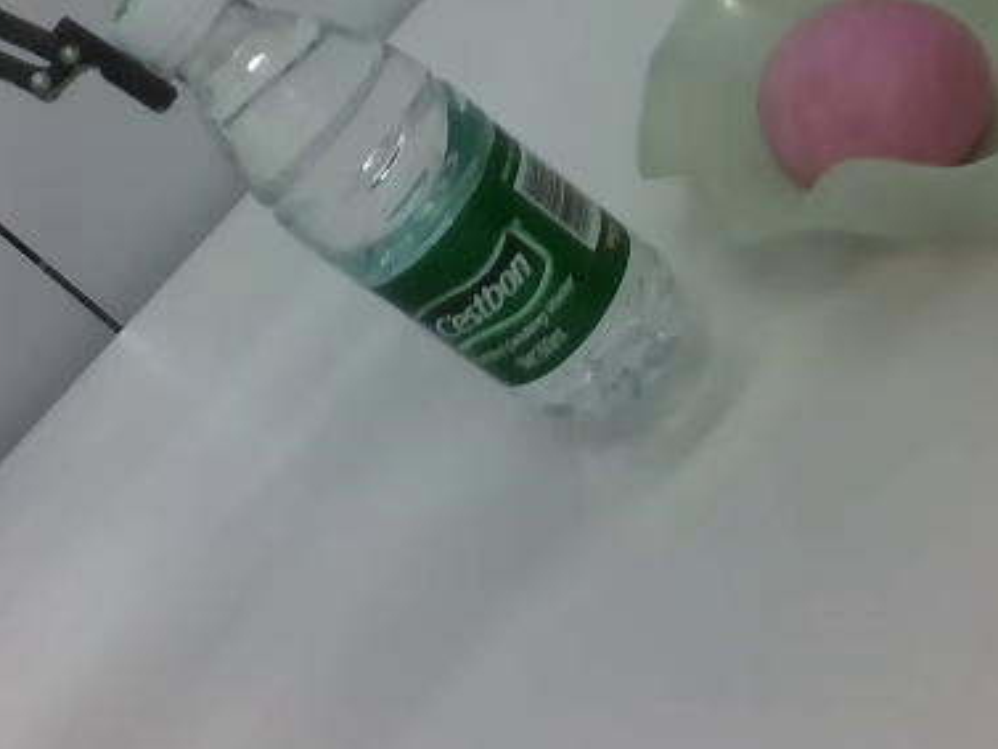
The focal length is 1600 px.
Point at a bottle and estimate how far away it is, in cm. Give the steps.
Location: (361, 149)
Edges: (347, 271), (472, 103)
Apparent span = sqrt((472 - 347)**2 + (271 - 103)**2) = 209 px
Physical span ~ 5.8 cm
Distance from the camera = focal length * physical span / apparent span = 1600 * 5.8 / 209 = 44.4 cm
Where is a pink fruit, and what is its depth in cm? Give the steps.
Location: (885, 78)
Edges: (759, 101), (987, 68)
Apparent span = sqrt((987 - 759)**2 + (101 - 68)**2) = 230 px
Physical span ~ 6.4 cm
Distance from the camera = focal length * physical span / apparent span = 1600 * 6.4 / 230 = 44.5 cm
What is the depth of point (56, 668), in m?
0.641
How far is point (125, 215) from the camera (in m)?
0.899
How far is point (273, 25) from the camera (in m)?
0.420
